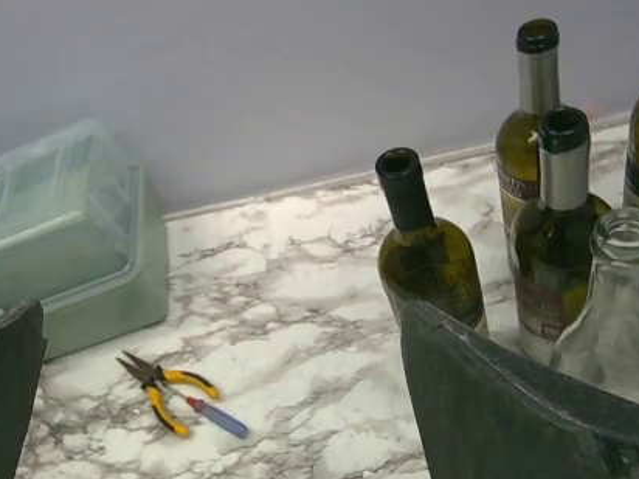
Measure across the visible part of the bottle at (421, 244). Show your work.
Actual size ≈ 6.7 cm
Opposite edges: (378, 254), (466, 235)
Apparent size = √((466 - 378)² + (254 - 235)²) = 90 px
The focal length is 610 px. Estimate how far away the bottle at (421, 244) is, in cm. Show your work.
Distance = focal length · actual size / apparent size = 610 · 6.7 / 90 = 45.4 cm
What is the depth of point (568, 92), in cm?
72.7
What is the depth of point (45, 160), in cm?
76.6
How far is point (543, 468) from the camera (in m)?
0.077
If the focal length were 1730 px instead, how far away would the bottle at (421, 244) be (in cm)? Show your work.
Distance = focal length · actual size / apparent size = 1730 · 6.7 / 90 = 128.8 cm
